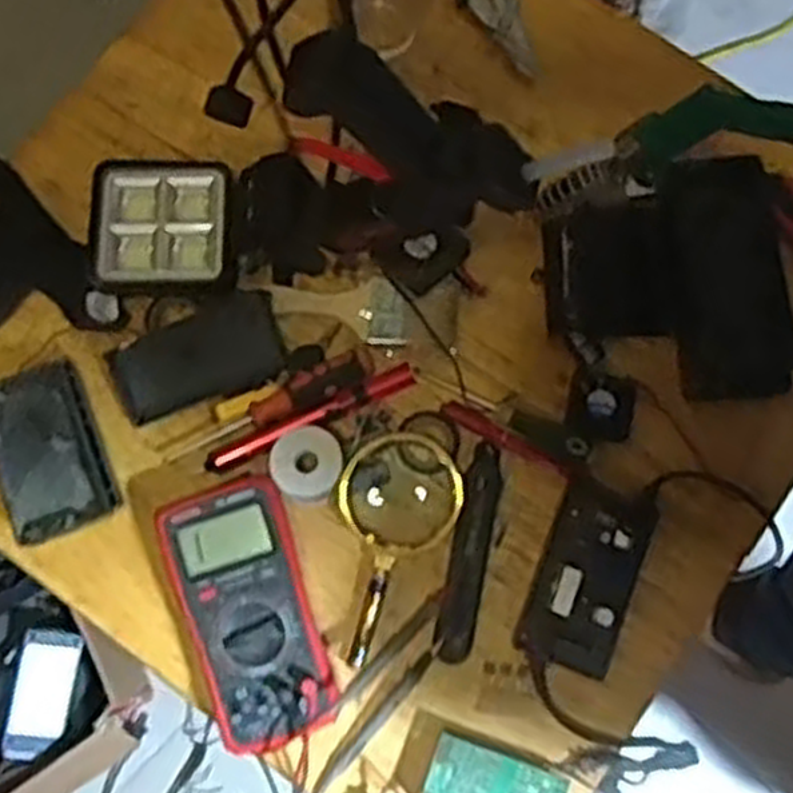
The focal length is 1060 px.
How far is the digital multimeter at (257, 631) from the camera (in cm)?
76.9
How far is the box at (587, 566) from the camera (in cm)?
78.3
